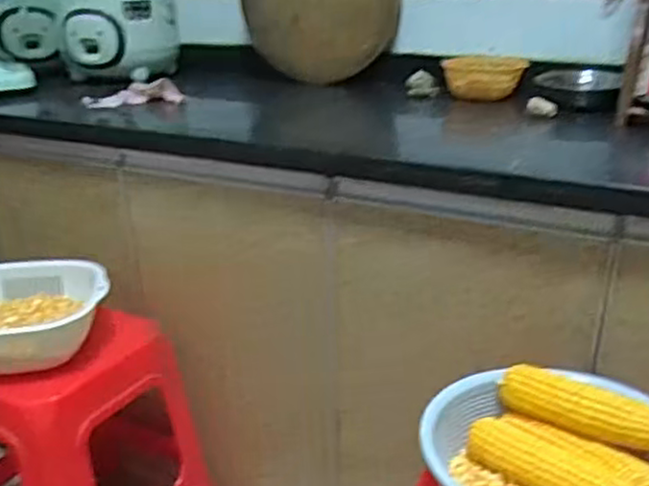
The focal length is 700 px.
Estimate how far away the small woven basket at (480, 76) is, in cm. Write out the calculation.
Edges: (440, 63), (529, 66)
Real span ≈ 16.7 cm
Apparent span = √((529 − 440)² + (66 − 63)²) = 89 px
Depth = focal length × real span / apparent span = 700 × 16.7 / 89 = 131.3 cm
